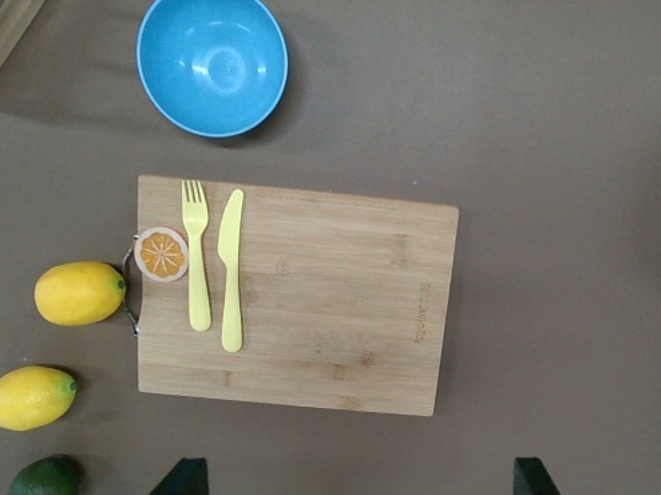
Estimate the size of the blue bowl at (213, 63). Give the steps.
True size ≈ 13.4 cm
Edges: (160, 110), (264, 6)
Size in pixels = √((264 − 160)² + (110 − 6)²) = 147 px
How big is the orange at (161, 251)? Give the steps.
True size ≈ 5.7 cm
Edges: (161, 226), (161, 281)
Size in pixels = 281 − 226 = 55 px
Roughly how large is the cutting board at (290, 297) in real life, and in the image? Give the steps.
True size ≈ 32.2 cm
Edges: (143, 283), (446, 313)
Size in pixels = √((446 − 143)² + (313 − 283)²) = 304 px
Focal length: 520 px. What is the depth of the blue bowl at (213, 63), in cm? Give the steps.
Depth = focal length × true size ÷ size in pixels = 520 × 13.4 ÷ 147 = 47.4 cm
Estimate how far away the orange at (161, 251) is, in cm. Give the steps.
Depth = focal length × true size ÷ size in pixels = 520 × 5.7 ÷ 55 = 53.9 cm
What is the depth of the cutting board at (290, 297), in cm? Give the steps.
Depth = focal length × true size ÷ size in pixels = 520 × 32.2 ÷ 304 = 55.1 cm
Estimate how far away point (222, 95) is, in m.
0.508
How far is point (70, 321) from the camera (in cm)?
51.5
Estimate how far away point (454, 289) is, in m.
0.570
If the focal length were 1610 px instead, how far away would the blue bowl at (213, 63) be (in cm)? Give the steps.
Depth = focal length × true size ÷ size in pixels = 1610 × 13.4 ÷ 147 = 146.8 cm
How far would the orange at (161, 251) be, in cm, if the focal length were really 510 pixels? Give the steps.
Depth = focal length × true size ÷ size in pixels = 510 × 5.7 ÷ 55 = 52.9 cm
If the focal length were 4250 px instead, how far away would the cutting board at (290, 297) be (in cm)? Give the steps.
Depth = focal length × true size ÷ size in pixels = 4250 × 32.2 ÷ 304 = 450.2 cm
